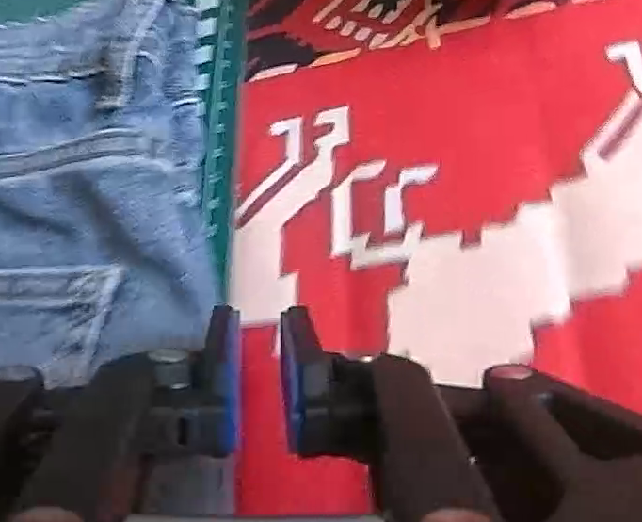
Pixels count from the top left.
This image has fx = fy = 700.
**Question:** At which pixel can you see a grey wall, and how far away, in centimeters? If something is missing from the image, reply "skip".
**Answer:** skip

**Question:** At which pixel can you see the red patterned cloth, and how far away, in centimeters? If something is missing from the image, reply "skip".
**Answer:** x=608, y=100, 19 cm

